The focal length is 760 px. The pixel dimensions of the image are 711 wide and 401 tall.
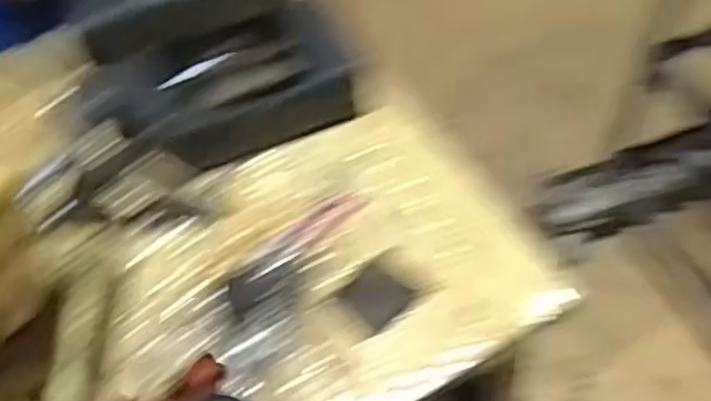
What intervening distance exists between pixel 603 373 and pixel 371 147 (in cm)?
59.5

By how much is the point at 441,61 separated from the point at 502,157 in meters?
0.265

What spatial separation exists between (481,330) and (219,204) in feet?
0.775

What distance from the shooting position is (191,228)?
0.619 meters

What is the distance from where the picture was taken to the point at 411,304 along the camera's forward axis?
562 mm

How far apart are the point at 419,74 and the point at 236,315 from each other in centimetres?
101.9

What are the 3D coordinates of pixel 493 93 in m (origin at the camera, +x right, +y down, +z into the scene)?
(0.265, -0.205, 1.457)

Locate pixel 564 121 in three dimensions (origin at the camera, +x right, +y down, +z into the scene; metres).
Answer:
(0.380, -0.144, 1.377)

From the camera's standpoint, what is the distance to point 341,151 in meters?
0.645

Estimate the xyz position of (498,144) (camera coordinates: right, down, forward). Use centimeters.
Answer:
(26.2, -10.2, 138.3)

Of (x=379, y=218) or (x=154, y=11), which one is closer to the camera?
(x=379, y=218)

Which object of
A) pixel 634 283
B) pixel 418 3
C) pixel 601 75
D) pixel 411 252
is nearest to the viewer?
pixel 411 252

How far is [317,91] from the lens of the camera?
63.1 cm

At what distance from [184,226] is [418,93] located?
92.6cm

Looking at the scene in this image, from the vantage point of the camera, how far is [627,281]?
1.057 meters

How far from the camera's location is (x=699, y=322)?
3.297 ft

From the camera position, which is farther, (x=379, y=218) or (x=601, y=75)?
(x=601, y=75)

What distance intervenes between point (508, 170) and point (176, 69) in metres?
0.803

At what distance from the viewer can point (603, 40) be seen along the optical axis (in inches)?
55.19

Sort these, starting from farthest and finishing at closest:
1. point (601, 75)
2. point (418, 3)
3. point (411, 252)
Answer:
1. point (418, 3)
2. point (601, 75)
3. point (411, 252)

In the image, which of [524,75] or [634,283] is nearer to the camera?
[634,283]

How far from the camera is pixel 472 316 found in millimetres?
553

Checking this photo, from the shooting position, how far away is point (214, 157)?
0.651 m
